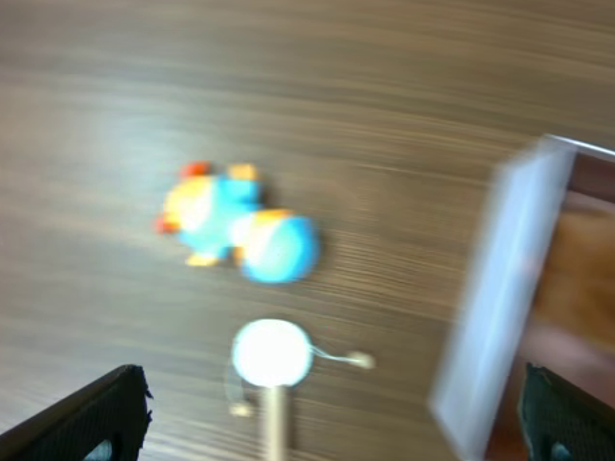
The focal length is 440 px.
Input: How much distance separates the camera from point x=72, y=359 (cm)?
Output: It's roughly 35.3 cm from the lens.
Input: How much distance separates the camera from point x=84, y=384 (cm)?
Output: It's roughly 35.1 cm from the lens.
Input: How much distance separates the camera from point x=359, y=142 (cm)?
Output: It's roughly 34.2 cm from the lens.
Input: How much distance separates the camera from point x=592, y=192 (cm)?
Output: It's roughly 30.6 cm from the lens.
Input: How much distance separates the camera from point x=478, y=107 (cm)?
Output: It's roughly 33.4 cm from the lens.
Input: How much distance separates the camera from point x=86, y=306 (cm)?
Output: It's roughly 35.5 cm from the lens.
